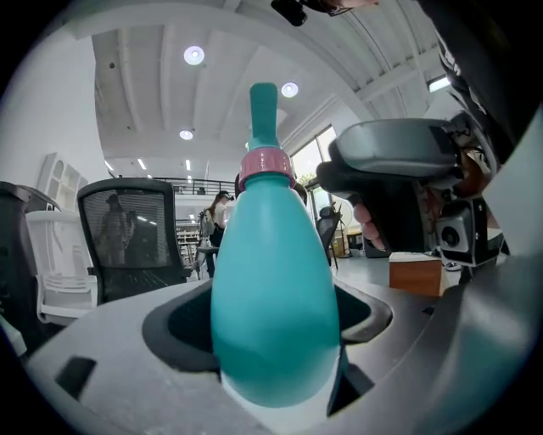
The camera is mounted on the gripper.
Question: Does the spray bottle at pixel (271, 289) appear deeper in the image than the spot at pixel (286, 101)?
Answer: nope

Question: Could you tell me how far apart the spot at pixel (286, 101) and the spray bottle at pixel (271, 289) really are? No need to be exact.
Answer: around 554 centimeters

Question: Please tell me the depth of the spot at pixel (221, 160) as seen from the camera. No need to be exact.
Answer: around 565 centimeters

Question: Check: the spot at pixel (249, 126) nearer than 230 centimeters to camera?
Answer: nope

